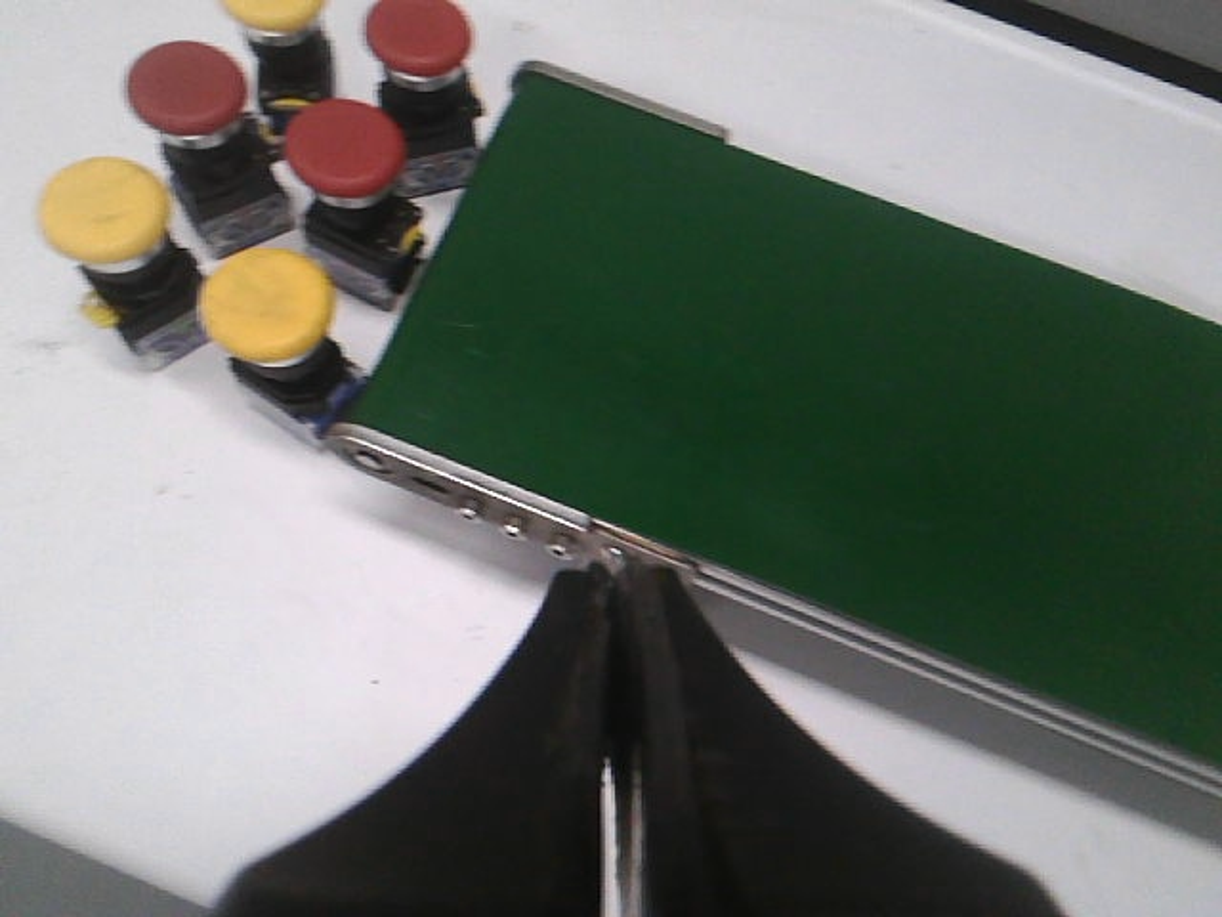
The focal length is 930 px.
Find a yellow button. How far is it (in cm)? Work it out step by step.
Position in the image: (270, 300)
Opposite edges: (199, 305), (333, 305)
Span in pixels = 333 - 199 = 134 px
True span ≈ 3.8 cm
Depth = focal length · true span / span in pixels = 930 · 3.8 / 134 = 26.4 cm
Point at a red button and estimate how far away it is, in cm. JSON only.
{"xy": [184, 85], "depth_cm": 30.6}
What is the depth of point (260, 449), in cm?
33.7
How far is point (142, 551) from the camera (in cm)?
31.8
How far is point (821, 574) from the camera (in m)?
0.27
